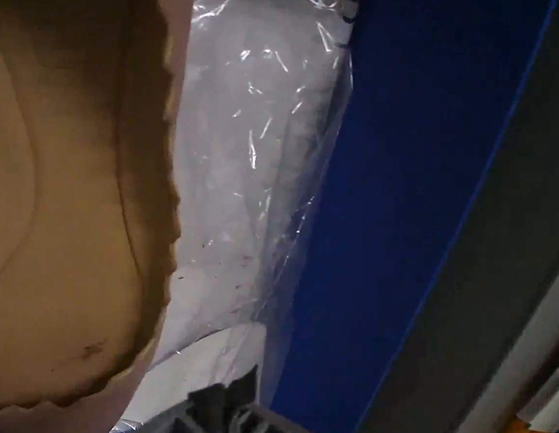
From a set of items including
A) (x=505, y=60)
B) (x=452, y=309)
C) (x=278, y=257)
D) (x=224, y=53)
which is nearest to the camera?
(x=505, y=60)

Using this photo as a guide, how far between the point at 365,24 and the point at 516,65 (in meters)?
0.064

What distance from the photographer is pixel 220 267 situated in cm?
20.8

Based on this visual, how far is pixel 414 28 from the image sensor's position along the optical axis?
0.171m

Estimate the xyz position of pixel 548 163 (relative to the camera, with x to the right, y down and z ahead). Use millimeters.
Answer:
(90, -19, 160)

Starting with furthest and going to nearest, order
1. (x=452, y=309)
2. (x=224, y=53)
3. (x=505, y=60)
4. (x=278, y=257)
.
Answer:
1. (x=278, y=257)
2. (x=452, y=309)
3. (x=224, y=53)
4. (x=505, y=60)

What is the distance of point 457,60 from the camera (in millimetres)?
159

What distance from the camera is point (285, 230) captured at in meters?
0.211

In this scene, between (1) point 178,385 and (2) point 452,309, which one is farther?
(1) point 178,385

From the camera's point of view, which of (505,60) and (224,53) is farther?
(224,53)

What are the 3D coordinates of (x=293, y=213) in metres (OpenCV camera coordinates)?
(0.007, -0.002, 0.209)

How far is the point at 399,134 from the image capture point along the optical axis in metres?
0.177

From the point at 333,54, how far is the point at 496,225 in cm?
8.8

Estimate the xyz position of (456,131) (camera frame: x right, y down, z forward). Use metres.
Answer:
(0.058, -0.028, 0.160)

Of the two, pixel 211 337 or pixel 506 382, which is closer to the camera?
pixel 506 382

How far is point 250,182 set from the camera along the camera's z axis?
0.637 ft

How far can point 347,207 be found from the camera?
19.9 cm

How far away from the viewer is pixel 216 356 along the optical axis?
0.773 ft

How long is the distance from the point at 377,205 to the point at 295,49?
66 mm

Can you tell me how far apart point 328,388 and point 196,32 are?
15.6 cm

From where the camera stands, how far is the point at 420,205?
0.560ft

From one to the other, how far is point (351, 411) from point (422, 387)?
0.103 ft
